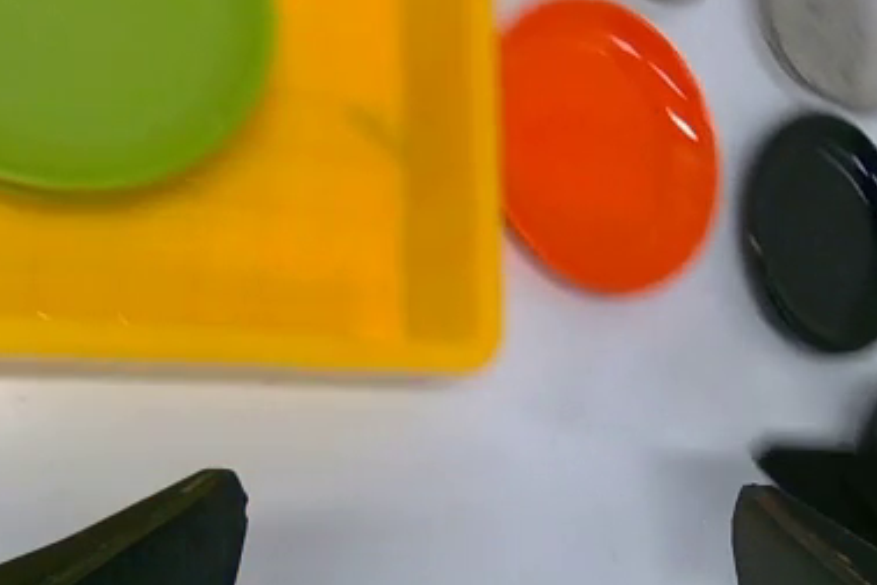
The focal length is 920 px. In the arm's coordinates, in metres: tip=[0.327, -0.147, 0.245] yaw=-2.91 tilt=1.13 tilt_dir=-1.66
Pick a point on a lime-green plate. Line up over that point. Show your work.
Lime-green plate: at (42, 3)
Spot straight below the gripper: (157, 513)
Error right in the picture ≈ -0.055 m
Error up in the picture ≈ 0.176 m
Picture right, in the arm's axes = (cos(yaw), sin(yaw)) = (cos(-2.91), sin(-2.91)) = (-0.973, -0.230)
Picture up, in the arm's axes = (-sin(yaw), cos(yaw)) = (0.230, -0.973)
Move = error right × picture right + error up × picture up = -0.055 × (-0.973, -0.230) + 0.176 × (0.230, -0.973) = (0.094, -0.159) m
Target = tip + move = (0.327, -0.147) + (0.094, -0.159) = (0.421, -0.306) m
Distance to move = √(0.094² + (-0.159)²) = 0.185 m
Lined up to begin with (within 0.02 m)? 0.185 ≥ 0.02, so no
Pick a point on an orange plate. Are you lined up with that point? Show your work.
Orange plate: at (609, 140)
Spot straight below the gripper: (157, 513)
Error right in the picture ≈ 0.206 m
Error up in the picture ≈ 0.194 m
Picture right, in the arm's axes = (cos(yaw), sin(yaw)) = (cos(-2.91), sin(-2.91)) = (-0.973, -0.230)
Picture up, in the arm's axes = (-sin(yaw), cos(yaw)) = (0.230, -0.973)
Move = error right × picture right + error up × picture up = 0.206 × (-0.973, -0.230) + 0.194 × (0.230, -0.973) = (-0.156, -0.236) m
Target = tip + move = (0.327, -0.147) + (-0.156, -0.236) = (0.171, -0.383) m
Distance to move = √((-0.156)² + (-0.236)²) = 0.283 m
Lined up (within 0.02 m)? 0.283 ≥ 0.02, so no
